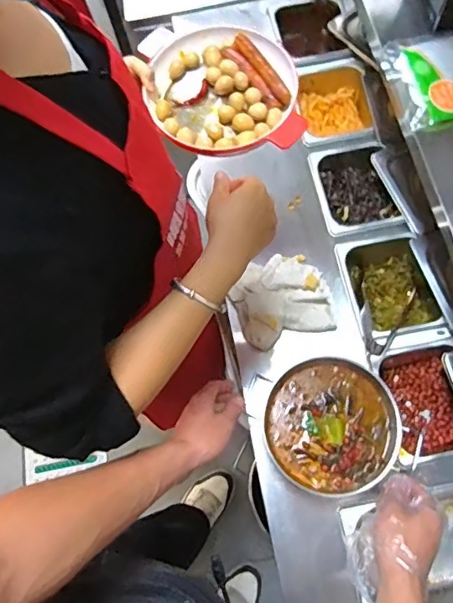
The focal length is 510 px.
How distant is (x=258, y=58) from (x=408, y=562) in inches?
25.31

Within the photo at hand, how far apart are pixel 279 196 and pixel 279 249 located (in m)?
0.099

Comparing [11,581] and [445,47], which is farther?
[445,47]

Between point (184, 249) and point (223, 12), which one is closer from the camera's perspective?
point (184, 249)

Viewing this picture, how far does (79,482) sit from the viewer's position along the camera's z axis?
46.7 cm

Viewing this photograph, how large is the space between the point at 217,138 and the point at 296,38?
0.551 meters

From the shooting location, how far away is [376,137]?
912 mm

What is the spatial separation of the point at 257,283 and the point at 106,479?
40.6cm

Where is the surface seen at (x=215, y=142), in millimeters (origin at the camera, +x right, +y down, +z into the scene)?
(-15, -215, 682)

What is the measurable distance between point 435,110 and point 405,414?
0.480 meters

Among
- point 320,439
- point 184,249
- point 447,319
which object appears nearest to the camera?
point 184,249

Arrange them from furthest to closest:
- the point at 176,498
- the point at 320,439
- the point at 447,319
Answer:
the point at 176,498, the point at 447,319, the point at 320,439

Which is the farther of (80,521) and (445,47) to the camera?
(445,47)

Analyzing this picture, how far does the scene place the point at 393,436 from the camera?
0.706 metres

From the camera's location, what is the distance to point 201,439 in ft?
1.969

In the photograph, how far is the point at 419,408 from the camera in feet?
2.779

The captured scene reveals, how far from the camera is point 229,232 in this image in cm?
50.2

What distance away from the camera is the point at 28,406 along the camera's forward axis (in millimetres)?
410

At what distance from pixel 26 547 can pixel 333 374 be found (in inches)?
18.44

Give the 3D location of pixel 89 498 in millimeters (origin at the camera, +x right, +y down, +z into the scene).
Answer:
(-122, 175, 465)

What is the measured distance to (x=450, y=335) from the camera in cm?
79.8

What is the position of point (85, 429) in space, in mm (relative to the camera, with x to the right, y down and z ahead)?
(-126, 114, 462)

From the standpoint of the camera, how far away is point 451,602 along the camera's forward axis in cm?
74.8
